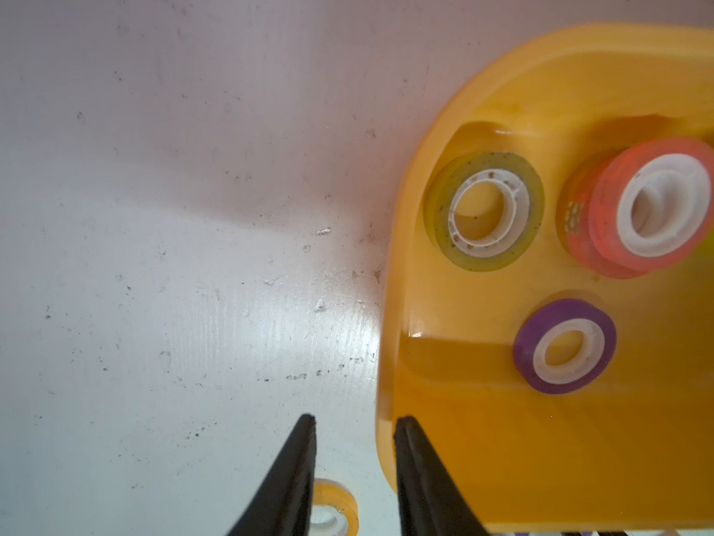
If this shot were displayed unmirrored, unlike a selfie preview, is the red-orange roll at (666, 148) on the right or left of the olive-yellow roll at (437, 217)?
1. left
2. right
2.
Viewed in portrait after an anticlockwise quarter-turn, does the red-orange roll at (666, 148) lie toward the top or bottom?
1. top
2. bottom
1.
